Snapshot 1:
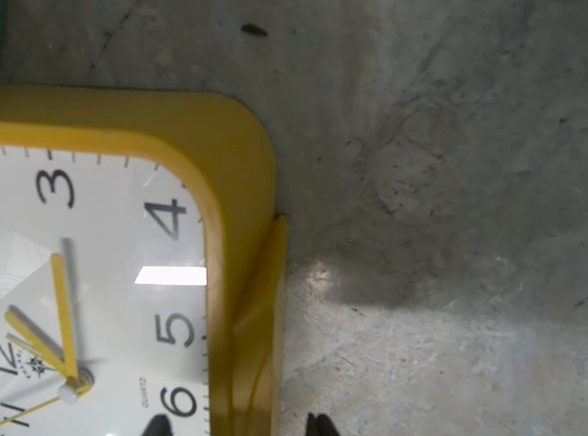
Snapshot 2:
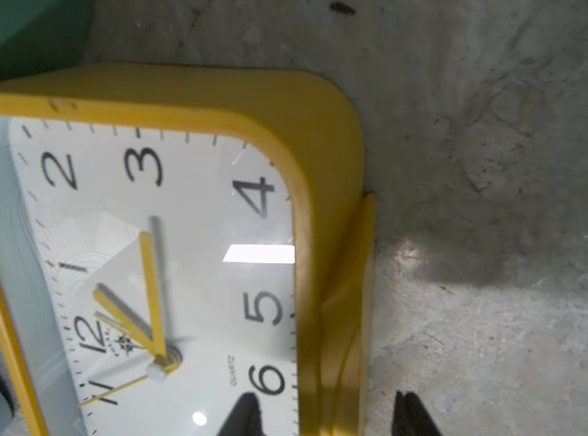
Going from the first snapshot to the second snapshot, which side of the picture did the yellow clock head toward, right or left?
Right.

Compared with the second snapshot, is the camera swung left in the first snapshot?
No.

